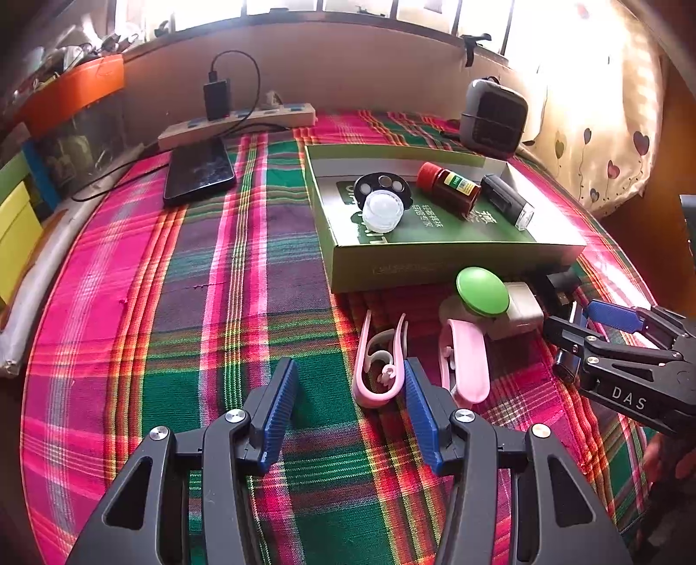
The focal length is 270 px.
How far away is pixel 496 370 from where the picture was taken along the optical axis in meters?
0.134

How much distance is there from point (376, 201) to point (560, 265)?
0.174 meters

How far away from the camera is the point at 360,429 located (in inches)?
4.39

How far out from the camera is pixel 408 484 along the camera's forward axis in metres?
0.096

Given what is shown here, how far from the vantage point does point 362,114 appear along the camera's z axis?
1.395ft

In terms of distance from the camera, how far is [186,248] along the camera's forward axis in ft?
0.568

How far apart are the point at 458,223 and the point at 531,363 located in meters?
0.132

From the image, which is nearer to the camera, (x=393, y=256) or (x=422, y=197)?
(x=393, y=256)

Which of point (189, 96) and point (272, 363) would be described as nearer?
point (272, 363)

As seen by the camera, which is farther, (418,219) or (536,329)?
(418,219)

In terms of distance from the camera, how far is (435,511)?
0.284ft

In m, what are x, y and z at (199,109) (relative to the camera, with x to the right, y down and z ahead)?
(-0.278, -0.350, 0.356)

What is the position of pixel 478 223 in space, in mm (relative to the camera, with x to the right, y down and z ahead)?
(120, -66, 218)

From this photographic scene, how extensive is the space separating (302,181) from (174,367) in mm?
191

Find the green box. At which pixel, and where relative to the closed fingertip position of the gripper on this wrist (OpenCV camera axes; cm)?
(435, 261), offset (5.1, -5.4, 1.6)

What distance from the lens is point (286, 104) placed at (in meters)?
0.367

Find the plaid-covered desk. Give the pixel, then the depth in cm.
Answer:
(244, 270), 16.4 cm

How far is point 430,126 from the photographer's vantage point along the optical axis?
42.9 cm

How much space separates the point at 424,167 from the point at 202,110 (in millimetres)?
437
